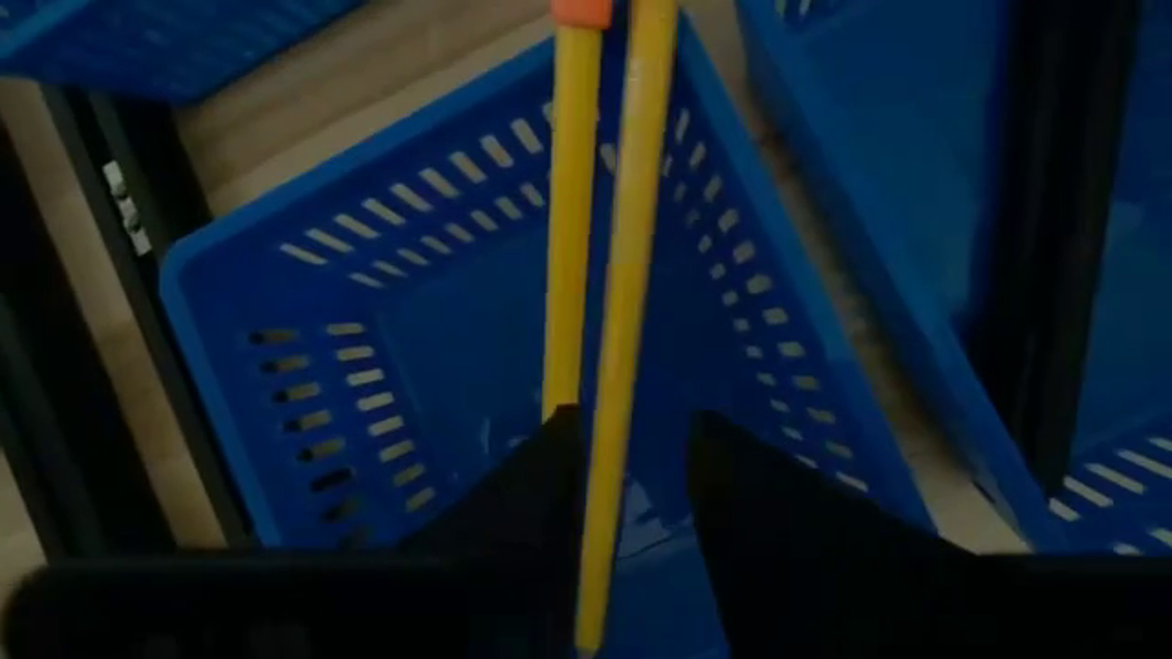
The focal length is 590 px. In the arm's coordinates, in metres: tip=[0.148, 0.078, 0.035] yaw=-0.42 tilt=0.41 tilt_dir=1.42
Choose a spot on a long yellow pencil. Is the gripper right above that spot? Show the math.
Long yellow pencil: at (619, 345)
Where the gripper would land: (649, 414)
Error right in the image ~ -0.005 m
Error up in the image ~ 0.016 m
Image right, in the arm's axes = (cos(yaw), sin(yaw)) = (cos(-0.42), sin(-0.42)) = (0.913, -0.408)
Image up, in the arm's axes = (-sin(yaw), cos(yaw)) = (0.408, 0.913)
Move = error right * image right + error up * image up = -0.005 * (0.913, -0.408) + 0.016 * (0.408, 0.913) = (0.002, 0.017) m
New position = tip + move = (0.148, 0.078) + (0.002, 0.017) = (0.150, 0.095) m
Distance to move = sqrt(0.002**2 + 0.017**2) = 0.017 m
Lined up (within 0.02 m)? 0.017 < 0.02, so yes
